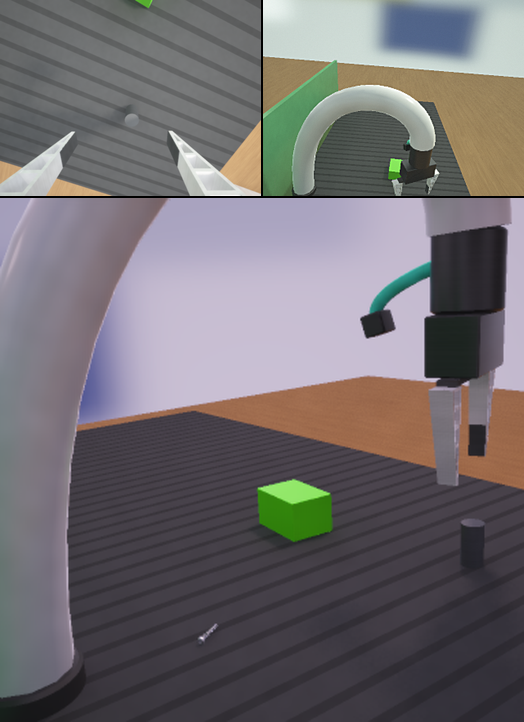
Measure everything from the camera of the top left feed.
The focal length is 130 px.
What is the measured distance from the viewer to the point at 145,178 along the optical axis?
0.309m

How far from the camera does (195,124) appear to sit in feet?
0.873

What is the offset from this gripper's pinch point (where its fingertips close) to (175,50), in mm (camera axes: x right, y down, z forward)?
(90, -132, 72)

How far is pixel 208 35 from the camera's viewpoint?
0.217 metres

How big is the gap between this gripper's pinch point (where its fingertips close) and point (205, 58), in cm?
20.2

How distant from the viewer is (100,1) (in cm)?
20.4

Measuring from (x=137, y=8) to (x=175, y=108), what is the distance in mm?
191

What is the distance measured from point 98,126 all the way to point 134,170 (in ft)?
0.459

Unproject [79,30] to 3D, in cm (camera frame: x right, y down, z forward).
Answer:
(-8.6, -11.5, 21.6)

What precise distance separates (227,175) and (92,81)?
1541 millimetres

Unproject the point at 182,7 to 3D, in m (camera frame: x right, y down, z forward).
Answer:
(0.083, -0.147, 0.205)

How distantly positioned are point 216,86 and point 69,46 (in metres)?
0.280

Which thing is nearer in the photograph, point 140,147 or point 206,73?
point 206,73

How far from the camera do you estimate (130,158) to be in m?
0.293

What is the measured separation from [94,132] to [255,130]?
1348mm

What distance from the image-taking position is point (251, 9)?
206mm

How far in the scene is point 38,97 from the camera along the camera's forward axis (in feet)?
0.823

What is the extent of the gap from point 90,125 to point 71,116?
4.0cm

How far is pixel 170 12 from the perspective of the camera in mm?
208

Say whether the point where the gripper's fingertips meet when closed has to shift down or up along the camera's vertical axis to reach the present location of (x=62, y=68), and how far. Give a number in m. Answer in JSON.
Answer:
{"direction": "up", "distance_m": 0.102}

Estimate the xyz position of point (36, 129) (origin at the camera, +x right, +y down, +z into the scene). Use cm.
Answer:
(-20.2, 6.7, 27.1)

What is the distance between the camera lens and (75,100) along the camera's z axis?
253mm

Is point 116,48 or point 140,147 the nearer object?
point 116,48
